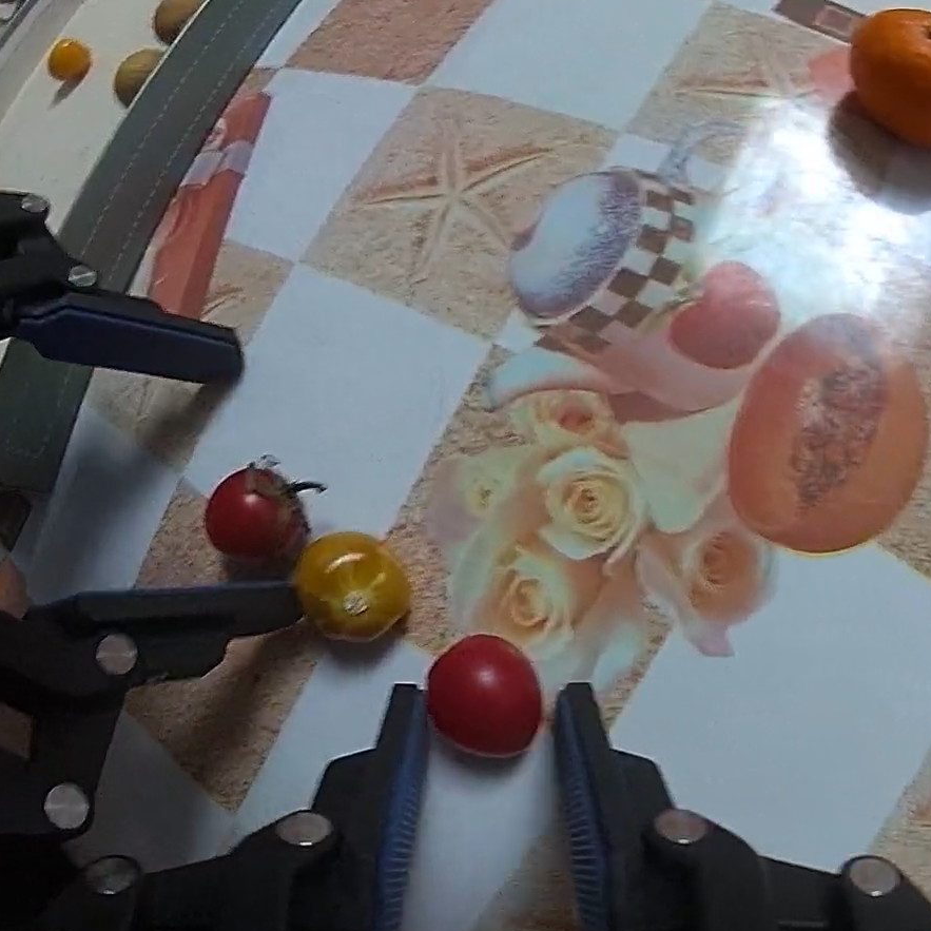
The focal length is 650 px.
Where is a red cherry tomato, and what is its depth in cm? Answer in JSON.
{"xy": [483, 686], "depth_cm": 11.7}
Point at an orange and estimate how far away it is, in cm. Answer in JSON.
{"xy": [923, 77], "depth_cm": 9.1}
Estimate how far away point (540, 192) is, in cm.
14.1
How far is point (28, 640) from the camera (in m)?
0.083
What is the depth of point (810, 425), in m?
0.120
